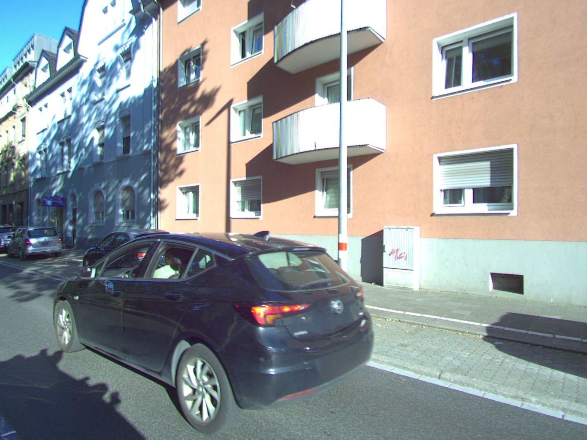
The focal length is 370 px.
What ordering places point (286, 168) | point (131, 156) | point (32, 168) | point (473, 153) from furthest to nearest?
1. point (32, 168)
2. point (131, 156)
3. point (286, 168)
4. point (473, 153)

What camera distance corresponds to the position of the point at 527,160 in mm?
7545

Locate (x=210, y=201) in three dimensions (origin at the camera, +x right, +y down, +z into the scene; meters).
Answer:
(-3.14, -0.68, 13.72)

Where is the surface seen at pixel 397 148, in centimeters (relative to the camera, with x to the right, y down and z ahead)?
(255, -171, 920)

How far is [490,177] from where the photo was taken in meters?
8.13

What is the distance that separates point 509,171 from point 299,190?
5351mm

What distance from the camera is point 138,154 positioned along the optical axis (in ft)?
57.0

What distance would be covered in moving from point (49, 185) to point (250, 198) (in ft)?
67.7

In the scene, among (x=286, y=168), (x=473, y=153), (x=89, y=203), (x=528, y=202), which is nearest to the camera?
(x=528, y=202)

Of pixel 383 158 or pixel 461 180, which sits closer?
pixel 461 180

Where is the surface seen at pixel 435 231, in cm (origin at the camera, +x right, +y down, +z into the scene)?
(322, 26, 860)

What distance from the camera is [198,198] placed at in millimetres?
14094

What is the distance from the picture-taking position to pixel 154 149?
16.5 meters

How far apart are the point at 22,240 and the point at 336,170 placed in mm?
14620

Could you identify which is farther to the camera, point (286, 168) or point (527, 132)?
point (286, 168)

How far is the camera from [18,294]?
26.1 ft

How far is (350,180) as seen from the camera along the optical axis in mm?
10535

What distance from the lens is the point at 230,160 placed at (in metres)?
13.0

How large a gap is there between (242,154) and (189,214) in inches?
154

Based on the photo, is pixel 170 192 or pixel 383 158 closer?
pixel 383 158

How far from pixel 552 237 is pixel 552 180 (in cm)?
107

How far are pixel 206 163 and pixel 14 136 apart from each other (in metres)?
29.6

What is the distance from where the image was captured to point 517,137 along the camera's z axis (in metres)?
7.65
